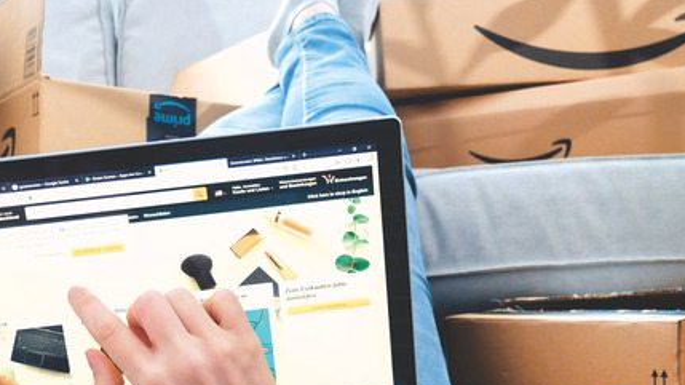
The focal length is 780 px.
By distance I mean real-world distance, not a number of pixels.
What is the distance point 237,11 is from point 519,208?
0.91 m

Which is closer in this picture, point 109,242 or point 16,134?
point 109,242

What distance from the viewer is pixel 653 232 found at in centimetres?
98

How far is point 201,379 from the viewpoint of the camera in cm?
44

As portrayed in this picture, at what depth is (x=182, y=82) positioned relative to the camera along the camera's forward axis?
1.51 metres

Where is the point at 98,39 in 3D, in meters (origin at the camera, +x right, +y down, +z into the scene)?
(-0.52, -0.32, 1.66)

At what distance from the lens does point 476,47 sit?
1147 millimetres

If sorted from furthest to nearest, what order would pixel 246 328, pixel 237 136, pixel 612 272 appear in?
pixel 612 272 > pixel 237 136 > pixel 246 328

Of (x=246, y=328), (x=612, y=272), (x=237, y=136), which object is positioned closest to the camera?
(x=246, y=328)

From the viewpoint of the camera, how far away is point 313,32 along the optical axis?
1186 millimetres

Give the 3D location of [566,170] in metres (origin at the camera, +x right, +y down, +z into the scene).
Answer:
(0.29, -0.03, 1.02)

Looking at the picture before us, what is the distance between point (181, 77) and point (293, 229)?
3.29 feet

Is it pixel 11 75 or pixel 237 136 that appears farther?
pixel 11 75

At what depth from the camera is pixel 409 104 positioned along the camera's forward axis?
121cm

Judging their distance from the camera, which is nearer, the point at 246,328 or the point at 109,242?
the point at 246,328

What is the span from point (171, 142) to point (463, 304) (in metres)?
0.56

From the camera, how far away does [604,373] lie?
0.73 meters

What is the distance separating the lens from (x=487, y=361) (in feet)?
2.73

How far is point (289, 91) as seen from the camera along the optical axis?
1095 mm

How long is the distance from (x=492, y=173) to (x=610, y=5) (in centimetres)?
32

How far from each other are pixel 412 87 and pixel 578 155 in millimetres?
254

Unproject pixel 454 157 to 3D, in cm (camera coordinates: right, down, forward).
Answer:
(16, -5, 116)

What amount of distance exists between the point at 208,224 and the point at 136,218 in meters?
0.05
